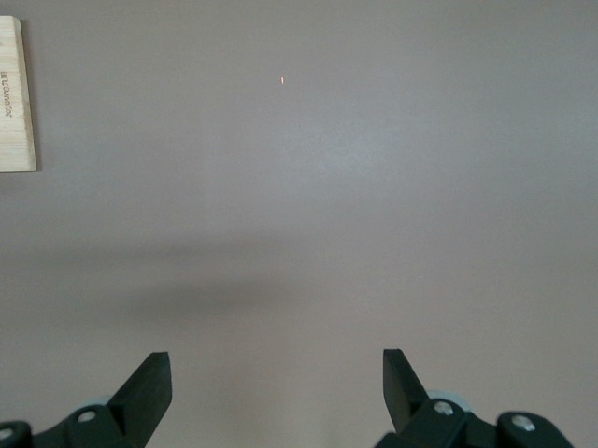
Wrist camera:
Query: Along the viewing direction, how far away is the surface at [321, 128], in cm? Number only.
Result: 60.8
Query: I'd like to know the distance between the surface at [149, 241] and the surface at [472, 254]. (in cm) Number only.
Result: 55.9
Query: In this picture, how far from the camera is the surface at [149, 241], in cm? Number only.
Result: 61.5
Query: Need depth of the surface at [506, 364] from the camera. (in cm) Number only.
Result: 64.8
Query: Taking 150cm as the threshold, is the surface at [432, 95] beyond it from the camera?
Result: no
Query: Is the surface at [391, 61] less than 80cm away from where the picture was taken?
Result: yes
